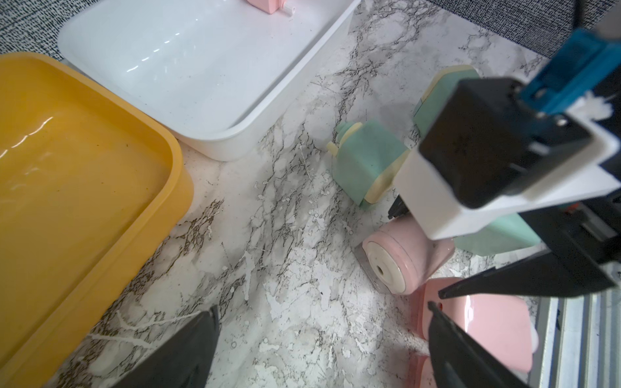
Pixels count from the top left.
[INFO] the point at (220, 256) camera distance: 240mm
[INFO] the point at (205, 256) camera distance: 238mm
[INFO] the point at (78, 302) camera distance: 161mm
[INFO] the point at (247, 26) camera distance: 363mm
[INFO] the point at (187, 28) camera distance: 347mm
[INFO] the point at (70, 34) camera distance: 270mm
